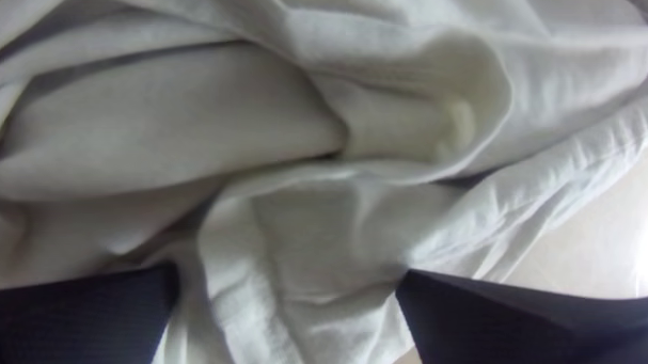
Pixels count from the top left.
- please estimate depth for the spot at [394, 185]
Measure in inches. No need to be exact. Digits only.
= 4
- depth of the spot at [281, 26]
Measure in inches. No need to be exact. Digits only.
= 3
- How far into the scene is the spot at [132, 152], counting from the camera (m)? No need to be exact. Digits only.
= 0.08
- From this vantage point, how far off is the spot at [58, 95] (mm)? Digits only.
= 77
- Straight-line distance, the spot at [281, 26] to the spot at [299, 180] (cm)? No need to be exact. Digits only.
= 4
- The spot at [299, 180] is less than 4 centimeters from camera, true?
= no
